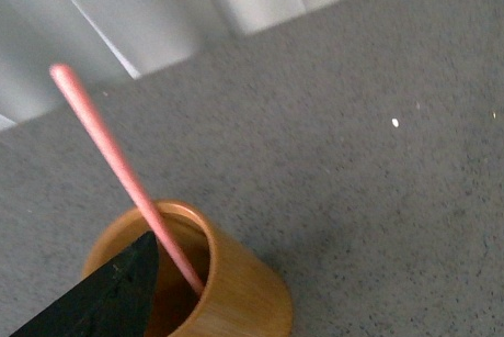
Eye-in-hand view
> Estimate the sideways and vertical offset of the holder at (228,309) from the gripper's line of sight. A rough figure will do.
42 millimeters to the left, then 118 millimeters down
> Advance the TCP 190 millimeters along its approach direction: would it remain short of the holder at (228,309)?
no
